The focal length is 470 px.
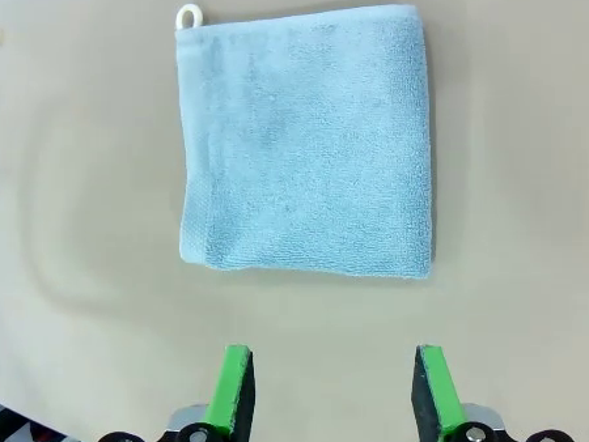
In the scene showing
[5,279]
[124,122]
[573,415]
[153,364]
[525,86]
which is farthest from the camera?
[5,279]

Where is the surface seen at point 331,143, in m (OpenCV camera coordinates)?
(0.025, -0.052, 0.313)

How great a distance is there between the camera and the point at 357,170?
1.022 feet

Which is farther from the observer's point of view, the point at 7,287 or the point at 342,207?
the point at 7,287

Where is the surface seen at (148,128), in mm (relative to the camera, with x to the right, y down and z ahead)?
(-118, -75, 368)

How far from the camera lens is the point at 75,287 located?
1.484ft

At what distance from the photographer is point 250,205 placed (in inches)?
13.69

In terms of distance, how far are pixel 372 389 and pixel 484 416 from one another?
10.52 inches

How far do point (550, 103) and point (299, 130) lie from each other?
0.165 metres

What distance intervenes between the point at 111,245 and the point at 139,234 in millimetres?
38

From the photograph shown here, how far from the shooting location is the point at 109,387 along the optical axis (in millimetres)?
479

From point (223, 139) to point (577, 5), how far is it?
25.8cm

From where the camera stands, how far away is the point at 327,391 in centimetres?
37.0

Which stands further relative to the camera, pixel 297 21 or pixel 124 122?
pixel 124 122

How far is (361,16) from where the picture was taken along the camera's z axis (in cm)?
28.1

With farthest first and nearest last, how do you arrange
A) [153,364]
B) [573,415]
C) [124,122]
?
1. [153,364]
2. [124,122]
3. [573,415]

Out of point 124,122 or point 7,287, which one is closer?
point 124,122

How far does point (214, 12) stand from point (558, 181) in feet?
0.864

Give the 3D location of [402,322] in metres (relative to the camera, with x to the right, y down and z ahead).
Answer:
(0.077, 0.073, 0.330)

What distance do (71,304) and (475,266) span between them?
39.8 centimetres

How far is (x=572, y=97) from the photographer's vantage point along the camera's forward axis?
24.9 cm

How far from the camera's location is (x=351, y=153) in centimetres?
31.0

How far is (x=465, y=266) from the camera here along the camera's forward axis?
11.91 inches
